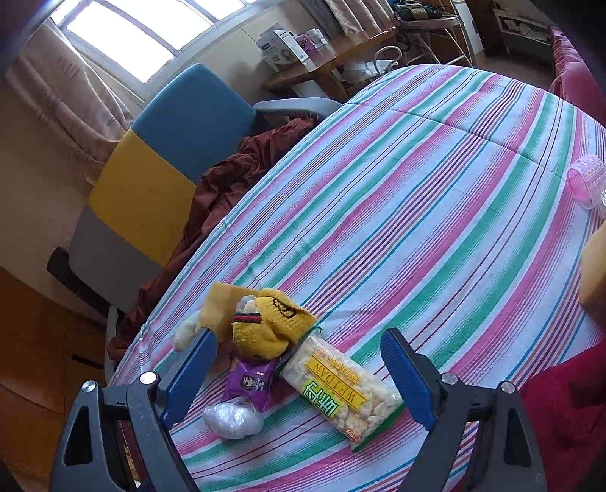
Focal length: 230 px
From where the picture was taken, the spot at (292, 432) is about 17.0 cm away.
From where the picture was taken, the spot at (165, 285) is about 44.8 cm away.
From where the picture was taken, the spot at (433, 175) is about 20.6 cm away.
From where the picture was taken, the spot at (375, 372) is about 16.0 cm away.
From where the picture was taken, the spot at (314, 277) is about 24.0 cm away.
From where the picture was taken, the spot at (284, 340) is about 19.8 cm away.
